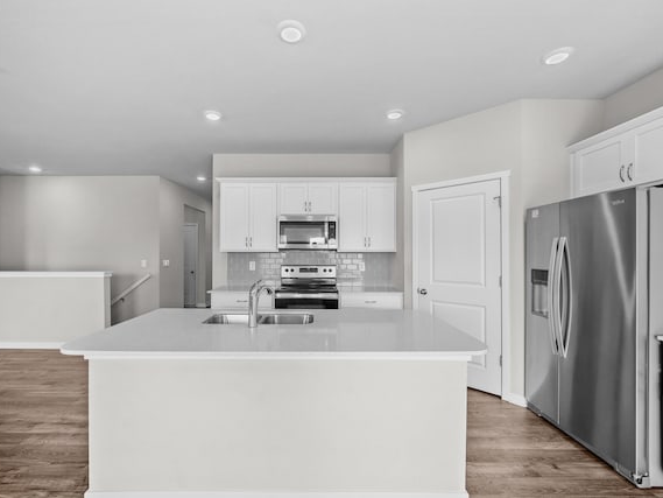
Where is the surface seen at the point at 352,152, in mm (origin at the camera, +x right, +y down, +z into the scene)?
(259, -1216, 4743)

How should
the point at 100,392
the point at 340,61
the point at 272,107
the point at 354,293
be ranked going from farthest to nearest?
the point at 354,293 → the point at 272,107 → the point at 340,61 → the point at 100,392

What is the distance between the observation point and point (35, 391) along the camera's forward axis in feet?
11.0

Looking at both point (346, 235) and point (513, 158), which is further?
point (346, 235)

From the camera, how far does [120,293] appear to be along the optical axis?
601 cm

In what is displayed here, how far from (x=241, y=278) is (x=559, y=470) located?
3.66 m

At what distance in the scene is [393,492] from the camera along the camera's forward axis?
1.85 m

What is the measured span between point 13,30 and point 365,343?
2619 millimetres

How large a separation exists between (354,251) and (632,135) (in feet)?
8.78

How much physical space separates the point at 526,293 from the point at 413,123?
1.88 meters

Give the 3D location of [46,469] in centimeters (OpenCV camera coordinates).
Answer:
(-168, 130, 216)

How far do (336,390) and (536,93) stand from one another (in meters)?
2.88

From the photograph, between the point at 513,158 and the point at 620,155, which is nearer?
the point at 620,155

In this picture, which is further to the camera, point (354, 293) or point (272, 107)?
point (354, 293)

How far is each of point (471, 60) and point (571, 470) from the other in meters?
2.62

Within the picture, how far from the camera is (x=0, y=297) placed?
4.83m

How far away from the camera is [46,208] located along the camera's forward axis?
231 inches

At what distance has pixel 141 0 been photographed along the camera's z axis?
6.12 feet

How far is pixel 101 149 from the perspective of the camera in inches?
178

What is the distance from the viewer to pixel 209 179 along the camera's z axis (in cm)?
628

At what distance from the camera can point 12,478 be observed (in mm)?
2068

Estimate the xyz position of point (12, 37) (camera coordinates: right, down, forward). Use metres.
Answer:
(-1.88, -1.24, 2.15)

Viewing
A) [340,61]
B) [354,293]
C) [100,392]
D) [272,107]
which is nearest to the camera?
[100,392]
